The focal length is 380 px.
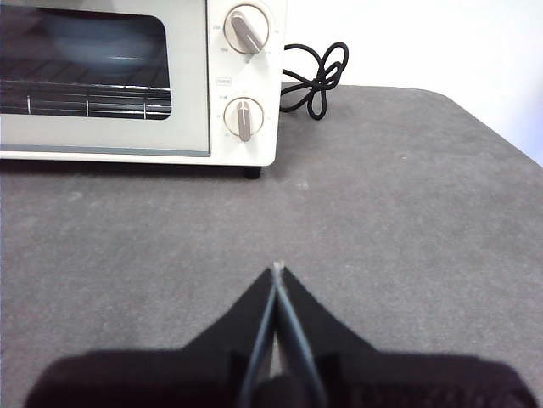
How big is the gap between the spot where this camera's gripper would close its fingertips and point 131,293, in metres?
0.17

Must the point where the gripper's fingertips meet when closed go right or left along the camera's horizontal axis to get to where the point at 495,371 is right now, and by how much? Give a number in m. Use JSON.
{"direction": "right", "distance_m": 0.031}

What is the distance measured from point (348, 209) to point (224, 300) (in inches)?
6.66

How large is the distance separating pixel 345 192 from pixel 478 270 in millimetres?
146

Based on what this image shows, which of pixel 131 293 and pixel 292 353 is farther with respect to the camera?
pixel 131 293

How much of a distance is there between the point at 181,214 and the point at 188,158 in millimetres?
58

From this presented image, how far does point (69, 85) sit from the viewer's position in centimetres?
33.0

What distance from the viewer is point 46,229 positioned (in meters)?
0.31

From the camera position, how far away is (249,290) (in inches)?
4.26

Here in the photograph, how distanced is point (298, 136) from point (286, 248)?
9.41 inches

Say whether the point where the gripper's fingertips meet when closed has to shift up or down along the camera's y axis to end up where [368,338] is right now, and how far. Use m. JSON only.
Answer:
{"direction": "down", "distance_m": 0.066}

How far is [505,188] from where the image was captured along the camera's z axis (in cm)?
45.5

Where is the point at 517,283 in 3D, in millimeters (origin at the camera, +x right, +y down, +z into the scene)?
(199, 67, 320)

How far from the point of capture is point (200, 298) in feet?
0.89

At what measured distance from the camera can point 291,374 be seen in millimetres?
97

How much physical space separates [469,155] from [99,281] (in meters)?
0.47

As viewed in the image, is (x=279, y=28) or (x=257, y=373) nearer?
(x=257, y=373)

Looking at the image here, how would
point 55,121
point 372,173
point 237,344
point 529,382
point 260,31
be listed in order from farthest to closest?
point 372,173
point 55,121
point 260,31
point 529,382
point 237,344

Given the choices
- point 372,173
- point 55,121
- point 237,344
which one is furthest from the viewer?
point 372,173

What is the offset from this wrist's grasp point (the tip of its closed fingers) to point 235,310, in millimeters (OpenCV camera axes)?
(-11, 1, -38)

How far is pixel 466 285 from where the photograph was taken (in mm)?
312

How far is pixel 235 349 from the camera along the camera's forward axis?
0.257ft

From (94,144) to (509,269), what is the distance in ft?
1.28

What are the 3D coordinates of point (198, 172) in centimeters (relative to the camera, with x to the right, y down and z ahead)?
(-8.7, -3.3, 41.6)

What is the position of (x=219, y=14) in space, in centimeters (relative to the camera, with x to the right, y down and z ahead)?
(-4.7, -15.0, 30.5)

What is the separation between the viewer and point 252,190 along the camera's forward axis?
397 mm

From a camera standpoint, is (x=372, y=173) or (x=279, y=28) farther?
(x=372, y=173)
